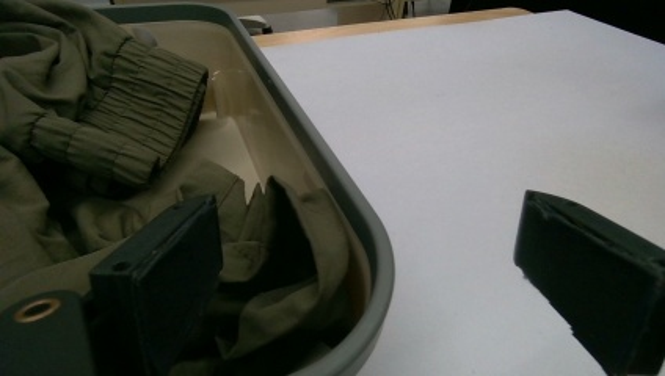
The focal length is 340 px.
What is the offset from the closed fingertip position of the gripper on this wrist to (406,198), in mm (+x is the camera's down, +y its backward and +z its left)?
(0, -126, -43)

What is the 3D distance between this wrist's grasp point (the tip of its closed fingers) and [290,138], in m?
0.058

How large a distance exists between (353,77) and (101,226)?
0.284m

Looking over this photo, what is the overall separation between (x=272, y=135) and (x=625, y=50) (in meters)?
0.559

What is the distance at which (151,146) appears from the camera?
19.4 centimetres

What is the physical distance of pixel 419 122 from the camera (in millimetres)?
311

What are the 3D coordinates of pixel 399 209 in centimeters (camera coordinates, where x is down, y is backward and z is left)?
(1.4, -23.2, -4.5)

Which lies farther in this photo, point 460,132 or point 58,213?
point 460,132

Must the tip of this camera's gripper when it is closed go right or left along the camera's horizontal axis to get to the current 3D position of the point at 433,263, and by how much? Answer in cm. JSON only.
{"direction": "right", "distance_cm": 5.0}

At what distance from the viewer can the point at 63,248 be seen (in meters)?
0.139

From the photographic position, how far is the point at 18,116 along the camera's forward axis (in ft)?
0.466

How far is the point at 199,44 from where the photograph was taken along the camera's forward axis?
10.04 inches

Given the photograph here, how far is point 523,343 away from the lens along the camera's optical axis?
0.169m

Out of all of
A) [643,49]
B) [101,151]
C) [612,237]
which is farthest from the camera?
[643,49]

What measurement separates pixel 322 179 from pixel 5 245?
11.7cm

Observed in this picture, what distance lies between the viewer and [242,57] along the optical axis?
0.713 ft

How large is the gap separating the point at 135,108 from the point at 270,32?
2025 mm

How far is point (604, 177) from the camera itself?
0.269m

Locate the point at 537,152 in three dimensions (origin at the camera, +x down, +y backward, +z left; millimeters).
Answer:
(-30, -289, -175)

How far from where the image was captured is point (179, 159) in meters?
0.246

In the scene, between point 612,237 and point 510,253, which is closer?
point 612,237

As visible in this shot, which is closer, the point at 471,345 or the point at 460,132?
the point at 471,345

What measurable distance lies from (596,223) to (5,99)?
0.703ft

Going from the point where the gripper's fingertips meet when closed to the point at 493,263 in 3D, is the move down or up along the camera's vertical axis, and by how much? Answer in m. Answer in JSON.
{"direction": "down", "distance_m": 0.038}

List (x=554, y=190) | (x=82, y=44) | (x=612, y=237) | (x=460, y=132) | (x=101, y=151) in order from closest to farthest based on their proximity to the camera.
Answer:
(x=612, y=237) → (x=101, y=151) → (x=82, y=44) → (x=554, y=190) → (x=460, y=132)

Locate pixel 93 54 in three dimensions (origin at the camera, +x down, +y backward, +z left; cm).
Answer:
(-7.8, -19.6, 13.9)

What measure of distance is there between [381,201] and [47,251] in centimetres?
18.0
